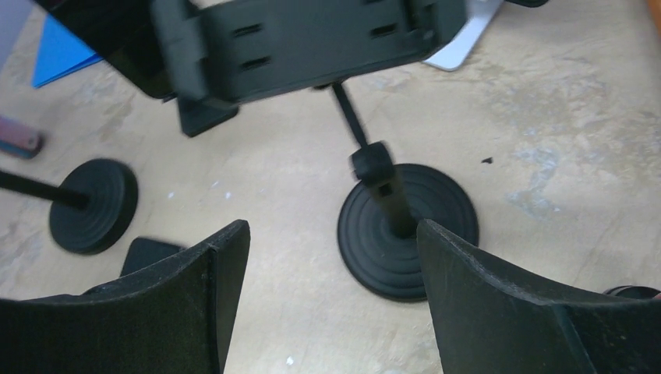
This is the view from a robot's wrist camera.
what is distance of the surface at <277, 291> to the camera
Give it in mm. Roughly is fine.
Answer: 294 millimeters
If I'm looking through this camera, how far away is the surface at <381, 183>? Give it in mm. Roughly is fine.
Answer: 145 millimeters
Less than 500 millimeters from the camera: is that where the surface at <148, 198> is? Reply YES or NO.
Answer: YES
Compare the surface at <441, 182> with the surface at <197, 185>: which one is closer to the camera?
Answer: The surface at <441, 182>
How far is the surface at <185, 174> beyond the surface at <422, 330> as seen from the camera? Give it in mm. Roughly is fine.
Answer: 109 millimeters
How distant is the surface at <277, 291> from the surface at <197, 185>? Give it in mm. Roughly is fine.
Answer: 146 millimeters
